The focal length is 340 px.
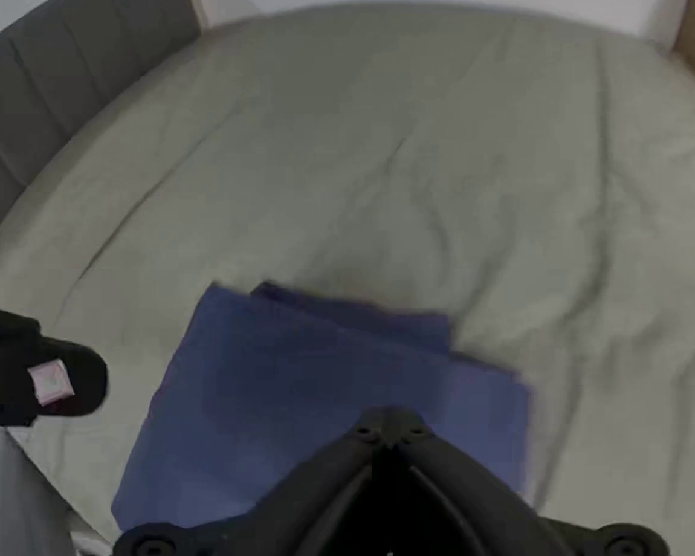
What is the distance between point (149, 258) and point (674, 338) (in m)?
0.457

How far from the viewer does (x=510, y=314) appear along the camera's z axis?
0.212 metres

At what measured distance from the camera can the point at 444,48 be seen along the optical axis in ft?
1.518

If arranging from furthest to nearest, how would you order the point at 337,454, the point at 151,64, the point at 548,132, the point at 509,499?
the point at 151,64 > the point at 548,132 > the point at 337,454 > the point at 509,499

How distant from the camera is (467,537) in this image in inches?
2.05

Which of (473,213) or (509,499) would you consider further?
(473,213)

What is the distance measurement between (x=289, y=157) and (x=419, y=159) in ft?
0.443

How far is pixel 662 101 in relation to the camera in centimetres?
33.4

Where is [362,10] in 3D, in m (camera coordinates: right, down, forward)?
(0.015, -0.637, 0.659)

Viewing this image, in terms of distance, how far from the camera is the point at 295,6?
0.802 m

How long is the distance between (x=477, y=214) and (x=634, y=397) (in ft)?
0.607

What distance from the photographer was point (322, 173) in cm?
32.2

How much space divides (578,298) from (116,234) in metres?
0.451

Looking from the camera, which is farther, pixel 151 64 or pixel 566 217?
pixel 151 64

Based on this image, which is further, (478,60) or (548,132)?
(478,60)

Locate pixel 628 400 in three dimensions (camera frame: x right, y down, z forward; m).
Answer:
(0.178, 0.082, 0.162)

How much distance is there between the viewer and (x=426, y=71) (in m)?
0.419

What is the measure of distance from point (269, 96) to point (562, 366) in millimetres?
476

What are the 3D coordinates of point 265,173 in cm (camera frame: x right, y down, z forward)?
(-8.6, -10.6, 33.7)

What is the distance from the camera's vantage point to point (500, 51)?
0.442 meters

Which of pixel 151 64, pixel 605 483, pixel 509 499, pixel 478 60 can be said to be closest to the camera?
pixel 509 499

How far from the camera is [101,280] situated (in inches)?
11.93

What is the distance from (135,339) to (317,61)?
1.589ft
